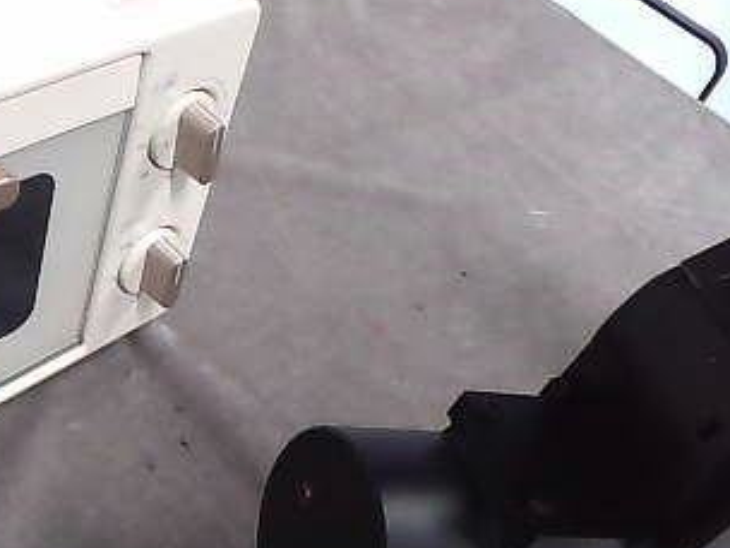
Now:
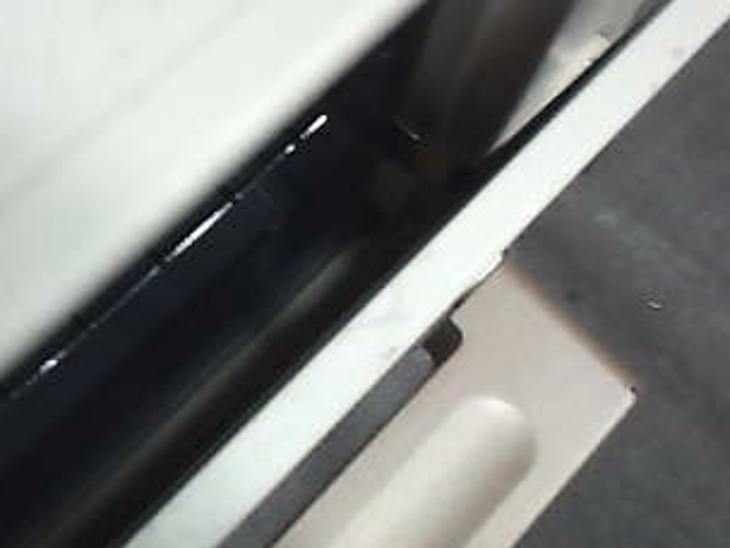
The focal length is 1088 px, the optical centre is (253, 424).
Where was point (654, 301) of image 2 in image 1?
[228, 417]
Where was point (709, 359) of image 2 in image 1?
[257, 453]
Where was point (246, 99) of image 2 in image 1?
out of view
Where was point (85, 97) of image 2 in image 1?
out of view
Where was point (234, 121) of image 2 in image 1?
out of view
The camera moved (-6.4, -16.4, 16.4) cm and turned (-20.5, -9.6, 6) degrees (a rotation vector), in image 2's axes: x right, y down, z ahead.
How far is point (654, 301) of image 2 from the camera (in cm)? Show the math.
Match in image 1: (228, 417)
Lens distortion: small
Without the rotation = (228, 417) rotated by (20.5, 9.6, -6) degrees = (395, 0)
Parallax in y = 0 − 301 = -301 px
Pixels from centre = 0 − 424 = -424 px
Depth = (focal length × move down − pixels from centre × move ahead) / parallax = (1088 × (-16.4) − (-424) × 16.4) / (-301) = (-17843.2 − (-6953.6)) / (-301) = -10889.6 / (-301) = 36.2 cm
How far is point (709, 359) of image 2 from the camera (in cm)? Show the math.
Match in image 1: (257, 453)
Lens distortion: small
Without the rotation = (257, 453) rotated by (20.5, 9.6, -6) degrees = (430, 36)
Parallax in y = 36 − 359 = -323 px
Pixels from centre = 36 − 424 = -388 px
Depth = (focal length × move down − pixels from centre × move ahead) / parallax = (1088 × (-16.4) − (-388) × 16.4) / (-323) = (-17843.2 − (-6363.2)) / (-323) = -11480 / (-323) = 35.5 cm
